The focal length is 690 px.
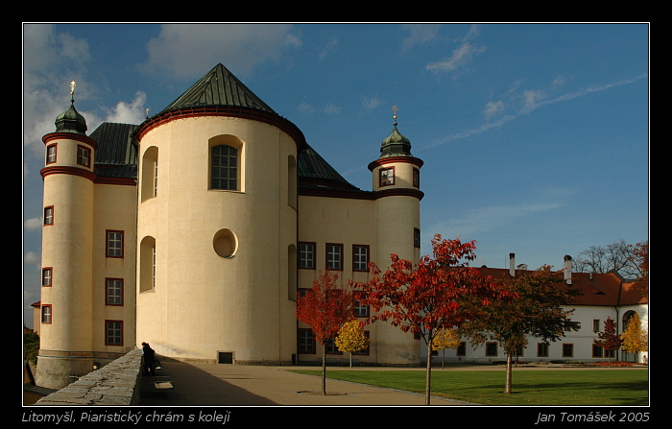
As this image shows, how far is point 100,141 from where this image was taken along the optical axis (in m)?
51.3

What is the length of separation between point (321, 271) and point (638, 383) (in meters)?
21.7

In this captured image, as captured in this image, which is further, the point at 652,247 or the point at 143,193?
the point at 143,193

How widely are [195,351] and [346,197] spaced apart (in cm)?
1536

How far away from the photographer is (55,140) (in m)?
42.8

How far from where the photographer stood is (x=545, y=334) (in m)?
24.6

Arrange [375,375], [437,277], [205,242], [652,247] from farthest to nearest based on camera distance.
[205,242]
[375,375]
[437,277]
[652,247]

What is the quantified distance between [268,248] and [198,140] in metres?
7.28

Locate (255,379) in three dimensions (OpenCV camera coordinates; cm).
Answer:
(-312, 643, 2678)

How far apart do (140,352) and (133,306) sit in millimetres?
17785

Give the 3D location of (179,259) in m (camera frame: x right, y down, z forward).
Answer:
(-8.71, 2.50, 38.12)

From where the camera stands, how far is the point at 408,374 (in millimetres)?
32844

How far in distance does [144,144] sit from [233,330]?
12992 millimetres

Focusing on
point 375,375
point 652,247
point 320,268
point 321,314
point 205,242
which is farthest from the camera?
point 320,268

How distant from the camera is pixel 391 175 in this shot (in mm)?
46750

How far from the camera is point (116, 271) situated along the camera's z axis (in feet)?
141

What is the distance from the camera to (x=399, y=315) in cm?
1723

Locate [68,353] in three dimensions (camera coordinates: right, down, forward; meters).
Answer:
(-15.97, 8.32, 41.06)

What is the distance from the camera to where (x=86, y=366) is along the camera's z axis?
41.5 metres

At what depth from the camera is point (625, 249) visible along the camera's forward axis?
257 ft

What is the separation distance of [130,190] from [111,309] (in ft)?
25.1

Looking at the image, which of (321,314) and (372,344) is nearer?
(321,314)

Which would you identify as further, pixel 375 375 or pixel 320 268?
pixel 320 268
